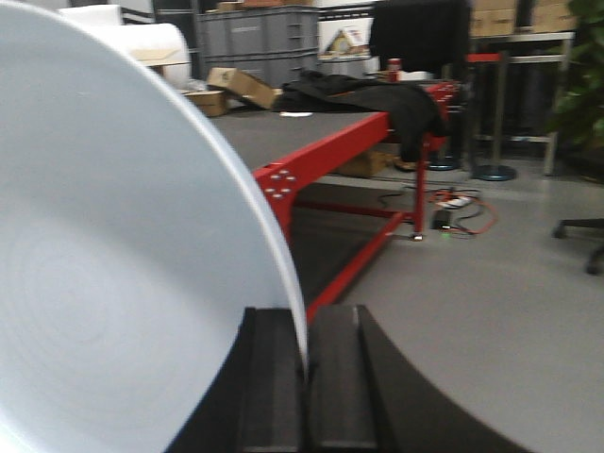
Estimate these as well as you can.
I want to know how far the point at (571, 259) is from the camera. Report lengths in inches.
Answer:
88.3 in
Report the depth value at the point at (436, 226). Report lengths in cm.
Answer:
265.0 cm
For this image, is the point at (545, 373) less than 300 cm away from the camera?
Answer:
yes
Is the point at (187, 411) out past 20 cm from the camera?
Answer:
no
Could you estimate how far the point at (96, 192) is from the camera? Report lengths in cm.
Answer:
14.7 cm
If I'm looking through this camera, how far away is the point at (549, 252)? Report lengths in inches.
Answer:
91.3 in
